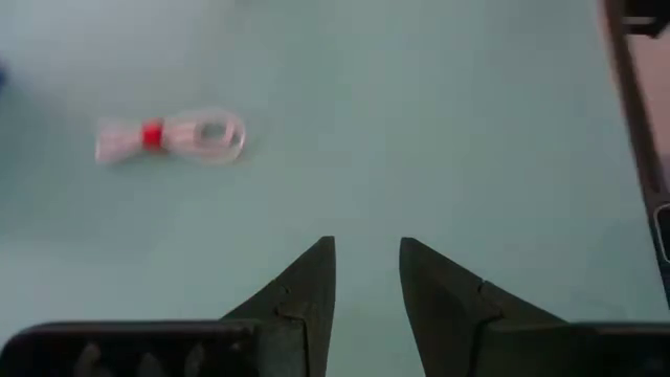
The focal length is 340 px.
The distance between the lens and point [342, 38] is 407 millimeters.
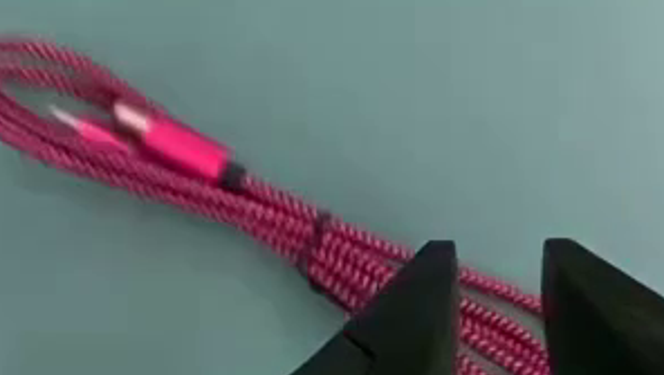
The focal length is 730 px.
The distance between the lens and point [445, 270] is 92 millimeters.
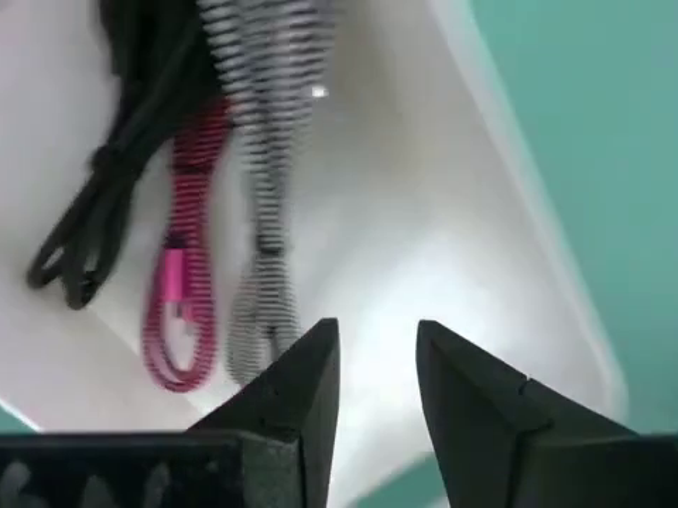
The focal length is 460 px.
The distance between the lens and point [113, 367] is 169 millimeters.
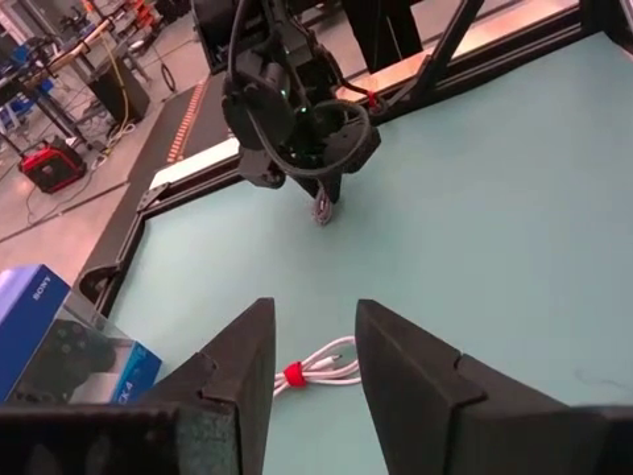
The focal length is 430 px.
The distance between the lens and point [42, 61] is 4344 millimeters.
